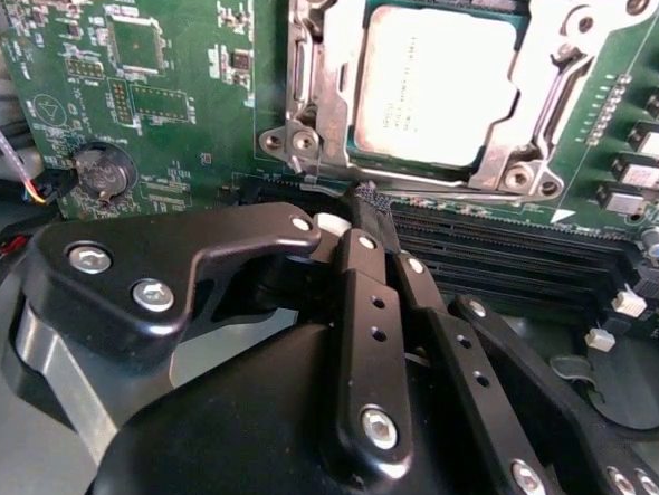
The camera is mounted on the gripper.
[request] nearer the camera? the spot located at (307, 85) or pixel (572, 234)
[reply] The spot located at (307, 85) is closer to the camera.
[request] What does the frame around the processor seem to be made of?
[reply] Silvery metal
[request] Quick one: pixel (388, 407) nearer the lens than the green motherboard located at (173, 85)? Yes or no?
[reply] yes
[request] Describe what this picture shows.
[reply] A black robotic hand with jointed fingers reaches over a green computer motherboard, near a processor held in a metal socket frame and a row of black slots.
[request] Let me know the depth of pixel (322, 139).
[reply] 14.2 cm from the camera.
